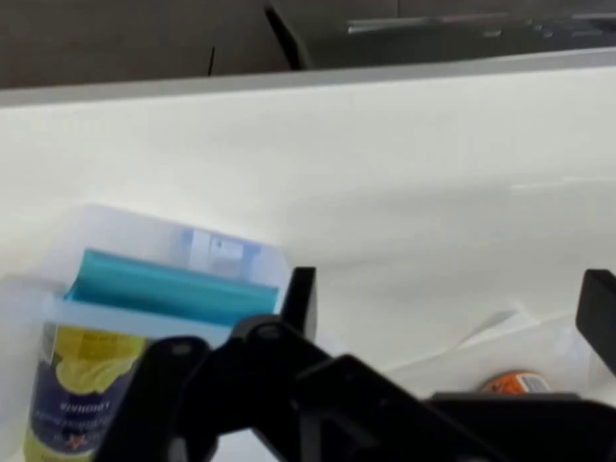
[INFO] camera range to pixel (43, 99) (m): 0.285
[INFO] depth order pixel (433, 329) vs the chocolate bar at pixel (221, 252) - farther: pixel (433, 329)
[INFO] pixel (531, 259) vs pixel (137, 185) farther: pixel (531, 259)
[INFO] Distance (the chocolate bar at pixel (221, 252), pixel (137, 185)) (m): 0.064
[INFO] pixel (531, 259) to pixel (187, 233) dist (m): 0.264
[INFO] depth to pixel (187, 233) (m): 0.327
